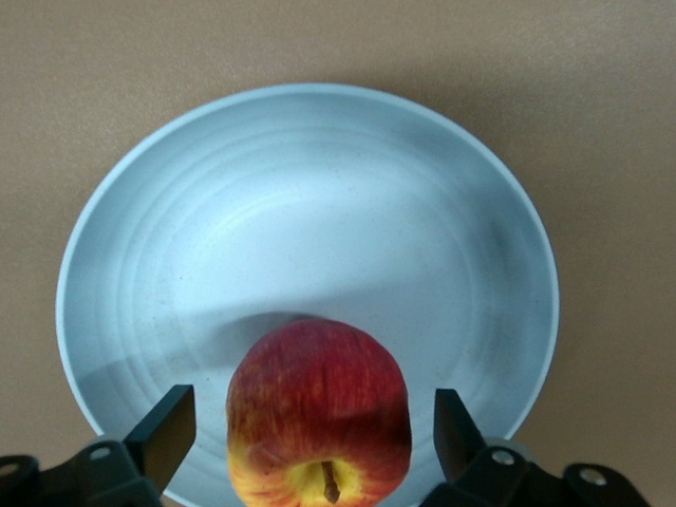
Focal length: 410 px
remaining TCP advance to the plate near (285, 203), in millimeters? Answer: That'd be 8 mm.
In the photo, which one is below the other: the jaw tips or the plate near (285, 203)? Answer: The jaw tips appear below the plate near (285, 203) in the photo.
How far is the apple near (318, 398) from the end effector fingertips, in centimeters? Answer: Estimated at 3.8 cm.
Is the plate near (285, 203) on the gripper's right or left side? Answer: It's left for the plate near (285, 203).
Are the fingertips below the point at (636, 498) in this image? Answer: No.
